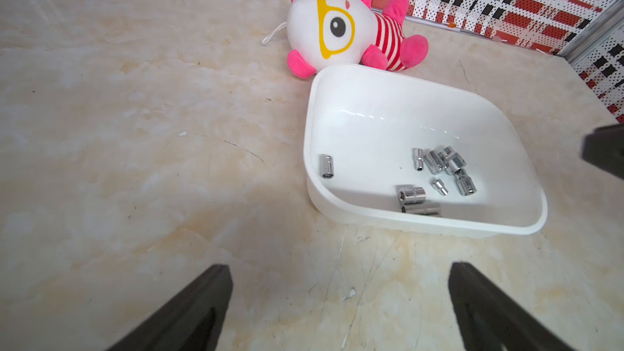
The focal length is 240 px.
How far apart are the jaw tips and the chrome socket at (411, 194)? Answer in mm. 194 mm
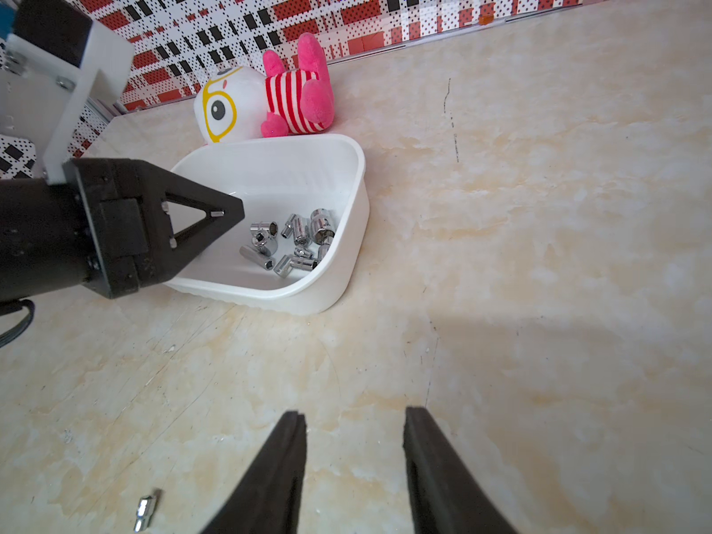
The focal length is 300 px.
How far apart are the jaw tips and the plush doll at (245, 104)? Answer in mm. 392 mm
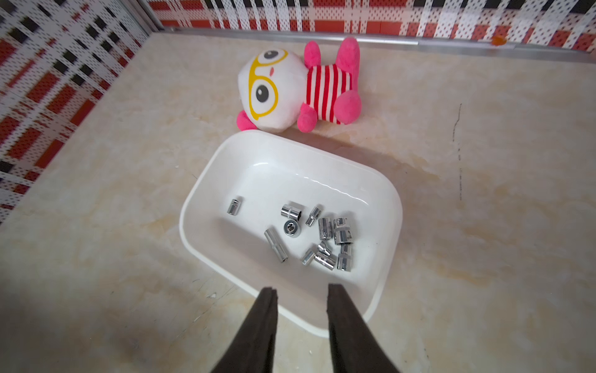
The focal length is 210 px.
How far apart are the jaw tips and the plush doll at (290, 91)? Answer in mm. 270 mm
